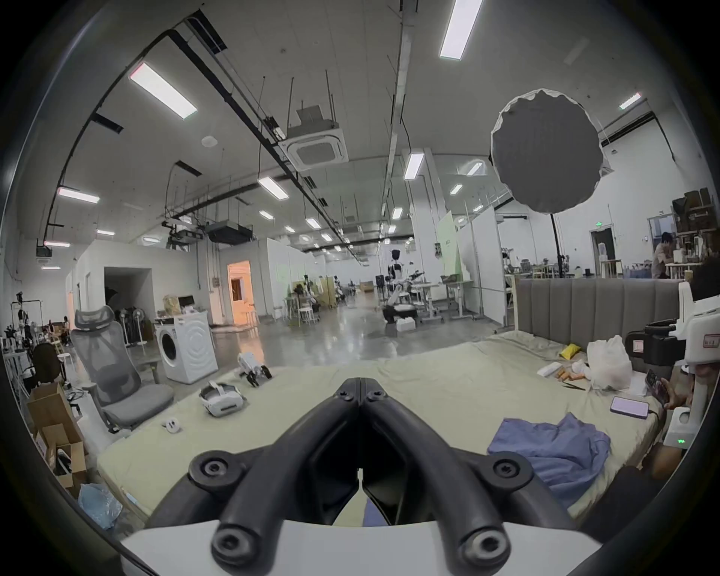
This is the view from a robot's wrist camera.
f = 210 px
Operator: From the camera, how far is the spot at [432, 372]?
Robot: 92.0 cm
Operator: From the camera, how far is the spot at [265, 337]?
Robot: 464.3 cm
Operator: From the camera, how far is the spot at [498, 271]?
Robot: 264.4 cm
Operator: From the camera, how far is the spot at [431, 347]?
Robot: 263.3 cm
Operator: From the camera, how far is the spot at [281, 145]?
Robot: 275.7 cm
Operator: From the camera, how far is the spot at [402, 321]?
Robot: 372.1 cm
